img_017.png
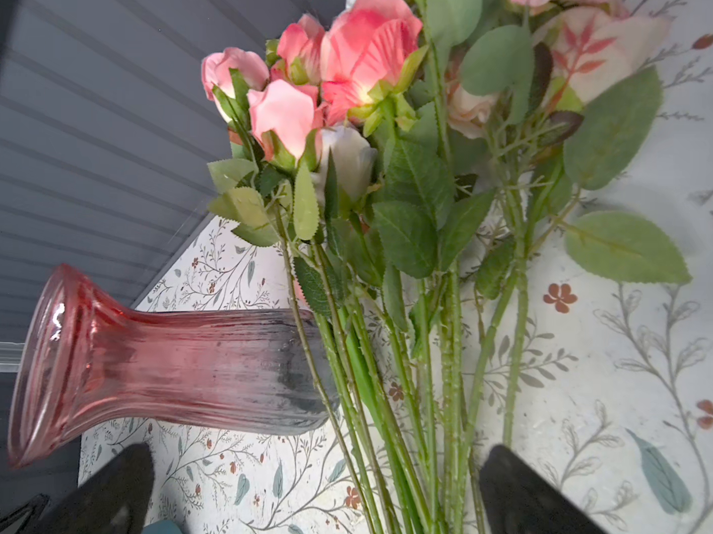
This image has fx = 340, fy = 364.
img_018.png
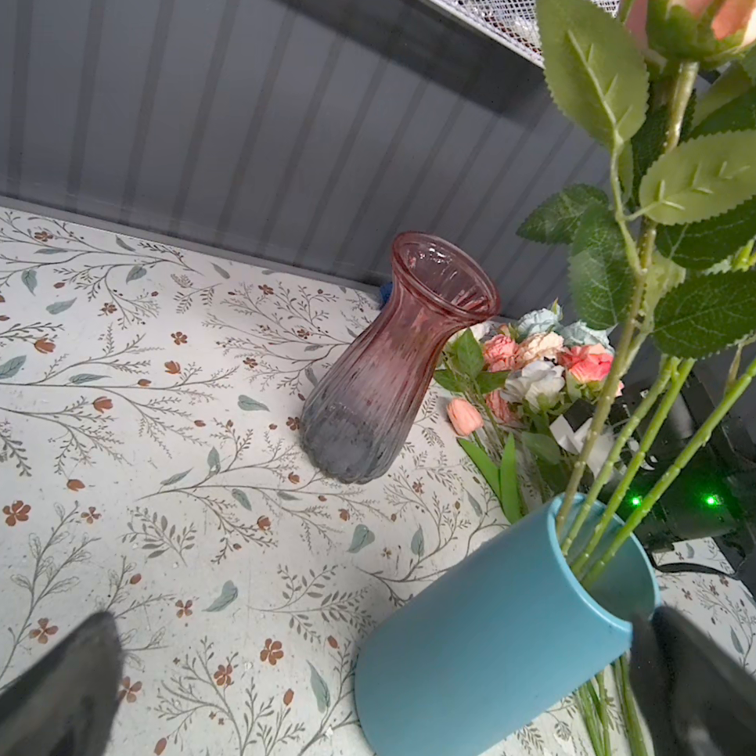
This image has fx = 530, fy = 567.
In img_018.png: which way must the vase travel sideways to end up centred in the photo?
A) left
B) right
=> A) left
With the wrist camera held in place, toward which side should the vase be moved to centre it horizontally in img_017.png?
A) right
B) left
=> A) right
